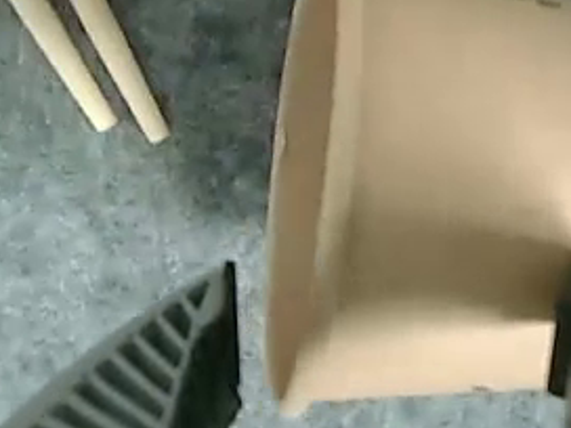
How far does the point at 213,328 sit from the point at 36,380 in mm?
115

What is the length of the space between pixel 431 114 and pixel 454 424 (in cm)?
11.3

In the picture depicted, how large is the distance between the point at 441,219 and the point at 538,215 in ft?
0.048

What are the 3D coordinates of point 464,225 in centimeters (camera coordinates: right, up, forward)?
(2.4, -0.2, 12.6)

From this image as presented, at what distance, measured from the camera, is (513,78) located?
0.128m

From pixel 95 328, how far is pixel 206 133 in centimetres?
5.5

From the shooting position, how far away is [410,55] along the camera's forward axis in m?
0.123

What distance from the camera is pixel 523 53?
5.14 inches

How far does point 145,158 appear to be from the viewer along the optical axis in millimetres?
192

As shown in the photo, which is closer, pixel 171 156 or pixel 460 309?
pixel 460 309

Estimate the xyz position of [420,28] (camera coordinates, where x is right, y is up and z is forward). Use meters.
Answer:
(0.018, 0.025, 0.125)

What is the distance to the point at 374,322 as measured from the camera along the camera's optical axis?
12.8cm

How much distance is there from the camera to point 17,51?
0.604 feet

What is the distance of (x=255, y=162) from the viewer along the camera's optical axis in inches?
7.50

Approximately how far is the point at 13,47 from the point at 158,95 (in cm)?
2.9

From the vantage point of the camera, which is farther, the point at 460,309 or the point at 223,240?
the point at 223,240

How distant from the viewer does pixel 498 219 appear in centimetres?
12.7

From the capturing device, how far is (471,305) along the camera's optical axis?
0.130 m

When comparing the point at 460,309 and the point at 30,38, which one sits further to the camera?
the point at 30,38

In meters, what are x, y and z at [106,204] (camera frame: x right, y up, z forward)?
(-0.037, 0.002, 0.198)
